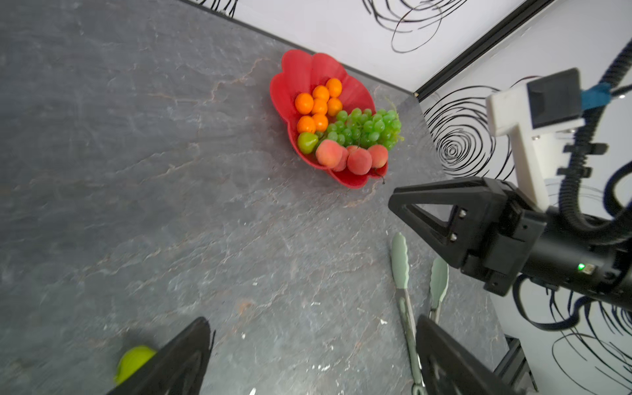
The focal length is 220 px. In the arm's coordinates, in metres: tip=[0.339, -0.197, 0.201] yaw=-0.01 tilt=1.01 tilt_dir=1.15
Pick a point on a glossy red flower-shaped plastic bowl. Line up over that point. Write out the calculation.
Glossy red flower-shaped plastic bowl: pixel (300, 71)
Where the gripper would land: (217, 316)
Gap right in the image ~ 0.071 m
Gap up in the image ~ 0.363 m
Image right, in the arm's axes = (cos(yaw), sin(yaw)) = (cos(-0.01), sin(-0.01)) = (1.000, -0.010)
Image up, in the arm's axes = (-sin(yaw), cos(yaw)) = (0.010, 1.000)
Move = gap right * image right + gap up * image up = 0.071 * (1.000, -0.010) + 0.363 * (0.010, 1.000) = (0.075, 0.362) m
Target = tip + move = (0.339, -0.197) + (0.075, 0.362) = (0.414, 0.165) m
Length of the move = sqrt(0.075**2 + 0.362**2) = 0.370 m
Lined up before the move (within 0.02 m)? 0.370 >= 0.02, so no
